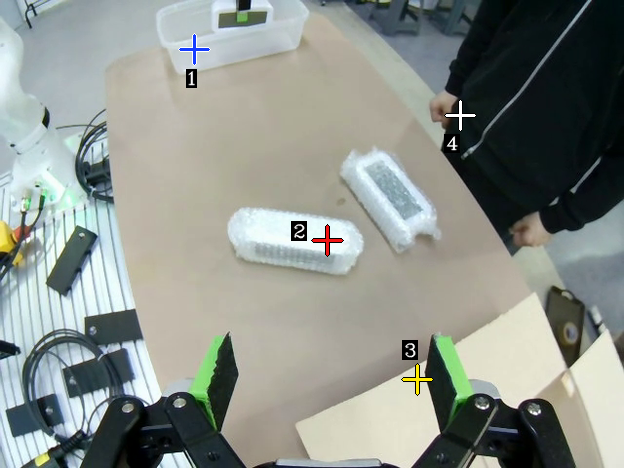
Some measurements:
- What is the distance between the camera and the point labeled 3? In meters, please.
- About 0.340 meters.
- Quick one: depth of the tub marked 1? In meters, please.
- Its depth is about 0.618 meters.
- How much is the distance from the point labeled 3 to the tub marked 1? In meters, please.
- I get 0.695 meters.
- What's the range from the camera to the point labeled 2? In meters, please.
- Maybe 0.454 meters.
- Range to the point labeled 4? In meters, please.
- Around 0.707 meters.
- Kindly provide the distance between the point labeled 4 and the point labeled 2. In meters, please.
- I get 0.488 meters.
